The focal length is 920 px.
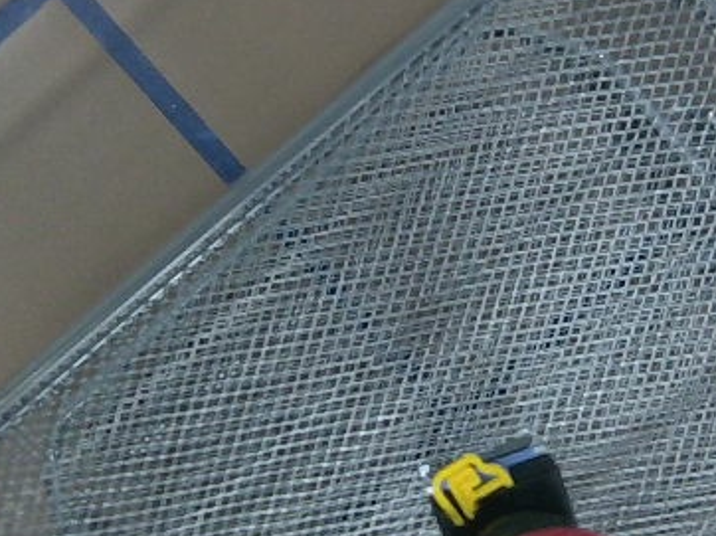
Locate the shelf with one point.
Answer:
[347,295]

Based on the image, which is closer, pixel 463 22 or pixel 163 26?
pixel 463 22

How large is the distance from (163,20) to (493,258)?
6.23 inches

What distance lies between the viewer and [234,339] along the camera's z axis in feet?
1.203

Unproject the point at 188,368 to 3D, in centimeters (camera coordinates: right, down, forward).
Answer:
(-6.7, 4.0, 36.7)

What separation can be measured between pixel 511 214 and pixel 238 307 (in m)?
0.114

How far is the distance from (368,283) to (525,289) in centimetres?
6.2

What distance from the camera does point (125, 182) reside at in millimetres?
367

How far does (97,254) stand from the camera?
370 mm

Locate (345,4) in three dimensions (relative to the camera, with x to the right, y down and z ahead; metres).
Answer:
(-0.005, -0.104, 0.363)

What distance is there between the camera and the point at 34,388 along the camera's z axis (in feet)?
0.726

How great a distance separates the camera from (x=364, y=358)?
36.5cm

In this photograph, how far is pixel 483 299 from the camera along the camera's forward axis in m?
0.362

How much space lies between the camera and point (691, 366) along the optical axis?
353 mm

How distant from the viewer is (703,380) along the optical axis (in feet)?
1.159

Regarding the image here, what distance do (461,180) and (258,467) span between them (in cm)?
13.9

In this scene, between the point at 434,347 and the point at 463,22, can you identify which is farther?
the point at 434,347
